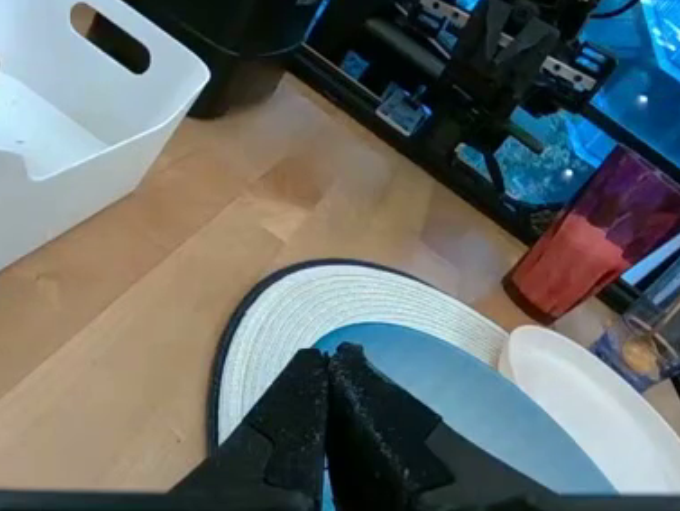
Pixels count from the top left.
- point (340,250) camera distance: 18.1 in
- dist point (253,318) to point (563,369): 12.1 in
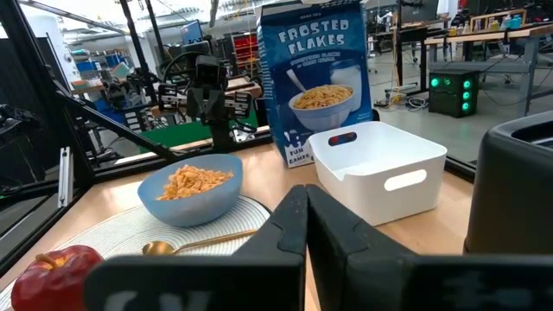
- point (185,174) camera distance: 17.1 in
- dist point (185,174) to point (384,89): 179.9 in
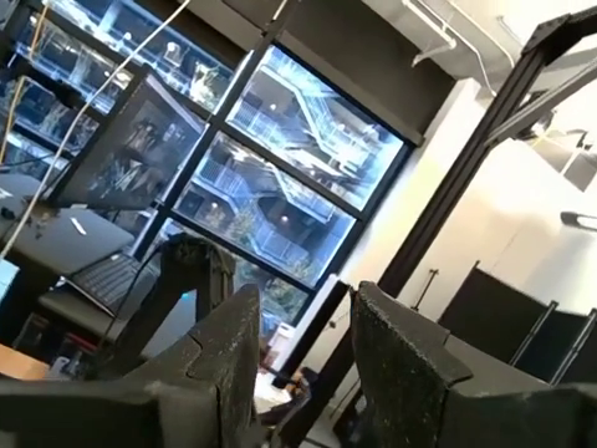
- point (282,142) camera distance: 137.7 in
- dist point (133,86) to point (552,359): 97.5 in
